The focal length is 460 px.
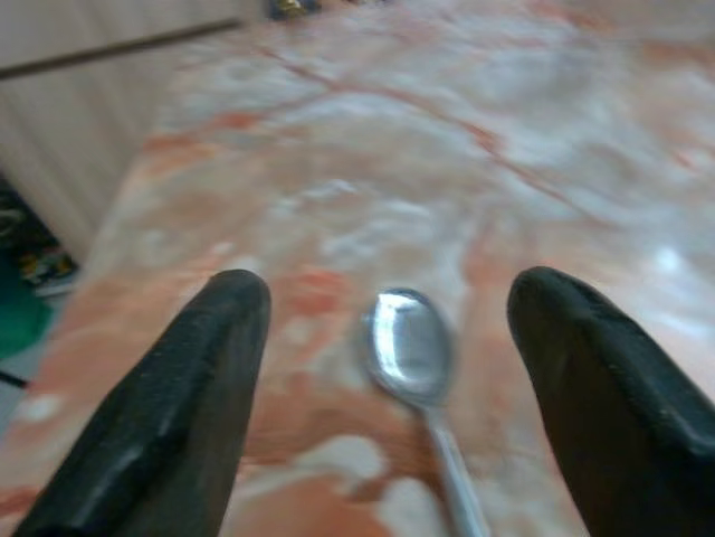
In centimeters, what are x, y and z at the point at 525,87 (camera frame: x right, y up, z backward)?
(16.1, 17.5, -43.2)

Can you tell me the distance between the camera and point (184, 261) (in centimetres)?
30.5

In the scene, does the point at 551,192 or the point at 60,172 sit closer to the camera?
the point at 551,192

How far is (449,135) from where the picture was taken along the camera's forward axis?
0.379 metres

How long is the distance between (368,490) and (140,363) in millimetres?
138

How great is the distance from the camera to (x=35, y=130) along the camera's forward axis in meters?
0.883

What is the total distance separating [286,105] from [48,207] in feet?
2.606

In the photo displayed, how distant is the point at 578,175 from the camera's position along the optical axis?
31.4 cm

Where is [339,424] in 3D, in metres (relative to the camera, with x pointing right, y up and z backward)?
(-0.010, -0.070, -0.200)

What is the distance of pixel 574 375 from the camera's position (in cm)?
7.5

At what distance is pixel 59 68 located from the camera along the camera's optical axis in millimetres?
832

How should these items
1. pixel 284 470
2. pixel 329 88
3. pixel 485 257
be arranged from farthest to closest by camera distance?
1. pixel 329 88
2. pixel 485 257
3. pixel 284 470

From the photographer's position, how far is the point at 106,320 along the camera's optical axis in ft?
0.897

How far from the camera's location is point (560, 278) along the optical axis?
0.308ft

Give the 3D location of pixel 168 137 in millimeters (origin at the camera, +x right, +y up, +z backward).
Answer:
(-199, 136, -462)

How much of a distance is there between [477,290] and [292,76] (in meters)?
0.407

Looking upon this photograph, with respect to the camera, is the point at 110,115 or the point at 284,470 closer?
the point at 284,470

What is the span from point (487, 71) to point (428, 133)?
14.9cm

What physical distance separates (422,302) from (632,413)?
0.156 metres

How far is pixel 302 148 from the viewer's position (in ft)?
1.314

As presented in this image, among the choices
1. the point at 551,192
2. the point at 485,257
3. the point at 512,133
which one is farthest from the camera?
the point at 512,133

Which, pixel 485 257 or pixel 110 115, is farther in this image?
pixel 110 115

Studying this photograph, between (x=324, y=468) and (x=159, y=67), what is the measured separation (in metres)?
0.895
